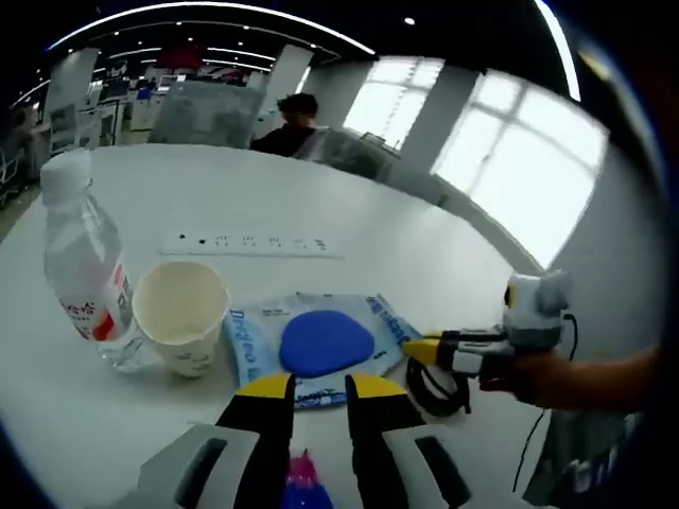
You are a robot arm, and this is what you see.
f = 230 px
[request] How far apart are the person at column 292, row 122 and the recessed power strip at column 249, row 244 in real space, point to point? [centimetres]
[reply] 140.7
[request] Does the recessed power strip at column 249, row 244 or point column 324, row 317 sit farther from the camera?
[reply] recessed power strip at column 249, row 244
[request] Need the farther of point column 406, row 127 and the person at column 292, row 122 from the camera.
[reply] point column 406, row 127
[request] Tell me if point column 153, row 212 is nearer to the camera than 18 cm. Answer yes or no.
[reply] No.
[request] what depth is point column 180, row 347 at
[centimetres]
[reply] 11.7
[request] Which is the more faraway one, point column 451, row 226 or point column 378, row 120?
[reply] point column 378, row 120
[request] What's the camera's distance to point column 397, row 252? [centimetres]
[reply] 48.4
